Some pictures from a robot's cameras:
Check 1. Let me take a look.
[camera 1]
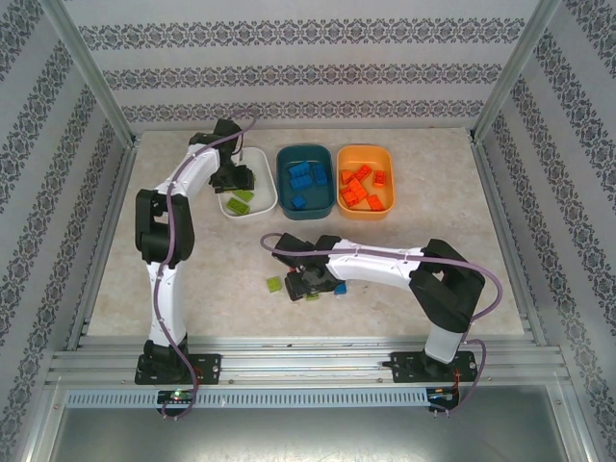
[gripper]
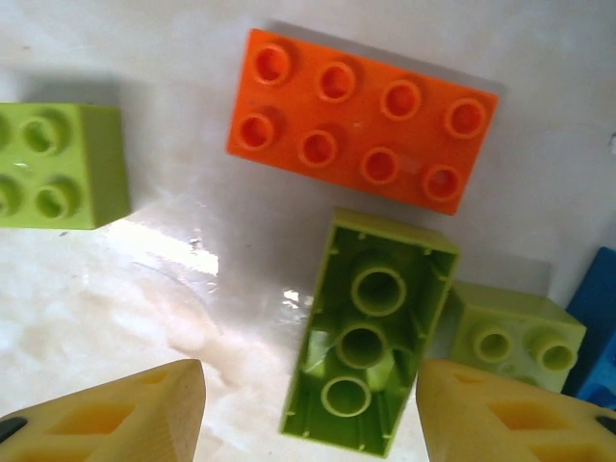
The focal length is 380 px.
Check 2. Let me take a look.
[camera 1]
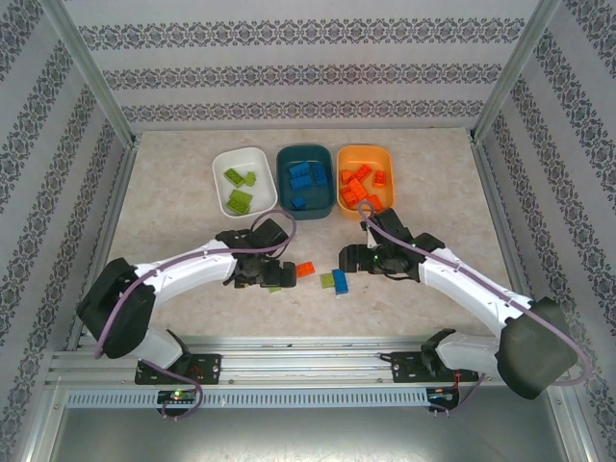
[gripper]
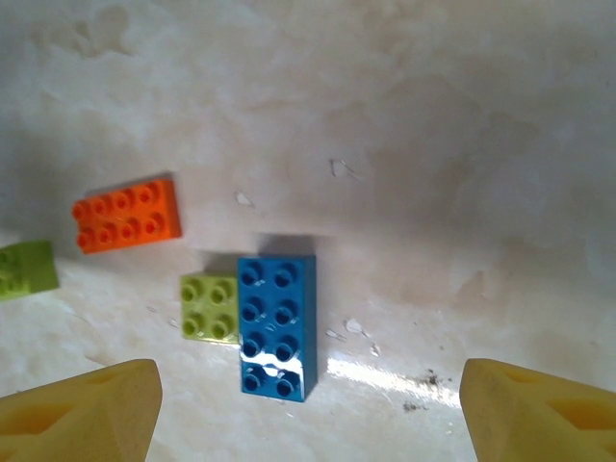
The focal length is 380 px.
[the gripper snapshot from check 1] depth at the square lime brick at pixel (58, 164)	9.3 cm
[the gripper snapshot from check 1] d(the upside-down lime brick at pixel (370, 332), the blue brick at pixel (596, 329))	6.2 cm
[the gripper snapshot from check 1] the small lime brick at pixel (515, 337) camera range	9.7 cm
